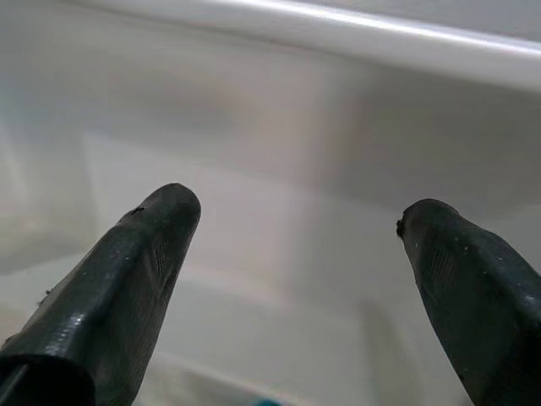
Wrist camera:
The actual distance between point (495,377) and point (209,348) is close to 177 millimetres.
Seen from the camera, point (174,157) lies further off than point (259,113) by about 29 millimetres.
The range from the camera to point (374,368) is 197 millimetres.
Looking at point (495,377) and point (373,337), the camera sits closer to point (495,377).
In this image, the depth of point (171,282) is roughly 82 millimetres.
